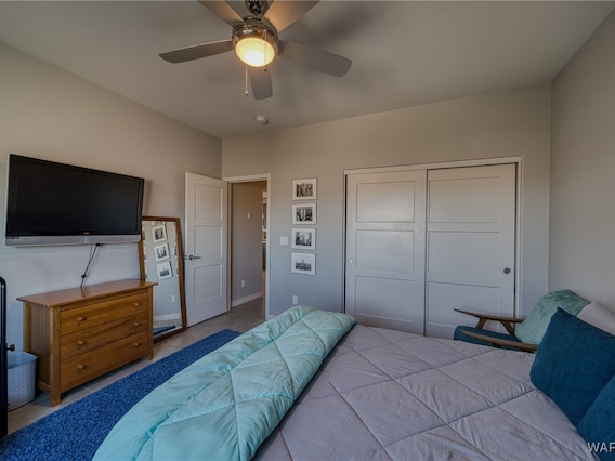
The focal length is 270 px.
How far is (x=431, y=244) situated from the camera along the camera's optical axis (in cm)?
308

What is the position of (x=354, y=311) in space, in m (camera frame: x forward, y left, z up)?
(3.43, -0.60, -1.03)

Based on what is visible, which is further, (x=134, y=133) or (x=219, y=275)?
(x=219, y=275)

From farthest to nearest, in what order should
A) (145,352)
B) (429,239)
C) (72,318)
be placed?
(429,239)
(145,352)
(72,318)

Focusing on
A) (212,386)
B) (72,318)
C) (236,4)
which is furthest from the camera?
(72,318)

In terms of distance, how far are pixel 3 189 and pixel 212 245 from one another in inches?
86.5

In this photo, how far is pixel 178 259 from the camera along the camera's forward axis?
3.46 meters

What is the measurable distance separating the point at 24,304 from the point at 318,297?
2867 millimetres

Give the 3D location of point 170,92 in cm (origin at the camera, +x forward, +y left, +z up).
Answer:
(275, 143, 144)

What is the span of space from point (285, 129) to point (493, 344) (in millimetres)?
3326

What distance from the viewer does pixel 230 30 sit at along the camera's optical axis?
1.94 meters

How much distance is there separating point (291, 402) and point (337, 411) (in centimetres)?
18

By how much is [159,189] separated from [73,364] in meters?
1.99

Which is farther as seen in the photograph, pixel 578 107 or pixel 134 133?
pixel 134 133

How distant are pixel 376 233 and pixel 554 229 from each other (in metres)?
1.64

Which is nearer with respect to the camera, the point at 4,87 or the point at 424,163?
the point at 4,87

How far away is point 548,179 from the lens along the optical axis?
2632 mm

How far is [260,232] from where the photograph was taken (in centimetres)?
529

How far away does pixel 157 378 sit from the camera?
7.51 ft

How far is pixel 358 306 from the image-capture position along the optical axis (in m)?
3.40

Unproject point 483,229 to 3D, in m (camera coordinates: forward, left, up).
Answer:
(2.87, -1.86, 0.01)

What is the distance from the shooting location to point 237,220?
4.73 m

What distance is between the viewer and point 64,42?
201 centimetres
